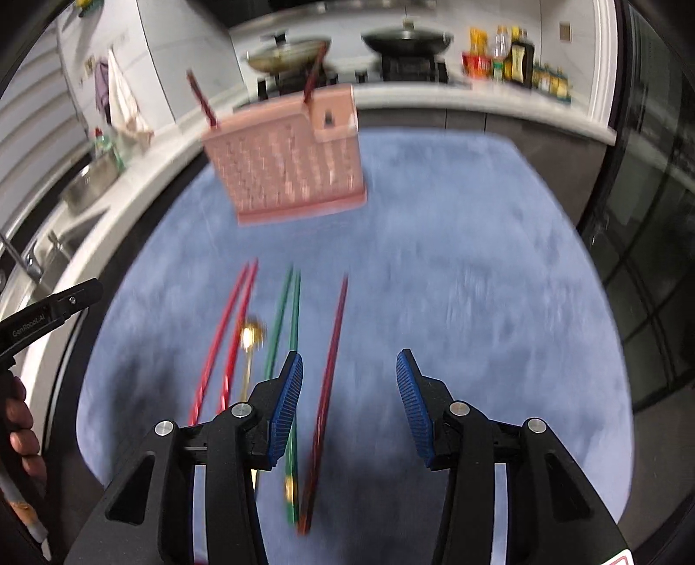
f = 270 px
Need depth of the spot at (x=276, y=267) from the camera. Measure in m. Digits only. 0.295
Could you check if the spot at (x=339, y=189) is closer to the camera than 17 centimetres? No
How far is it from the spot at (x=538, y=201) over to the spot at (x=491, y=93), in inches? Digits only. 20.3
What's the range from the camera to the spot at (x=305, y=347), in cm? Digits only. 23.4
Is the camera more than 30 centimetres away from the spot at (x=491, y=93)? Yes
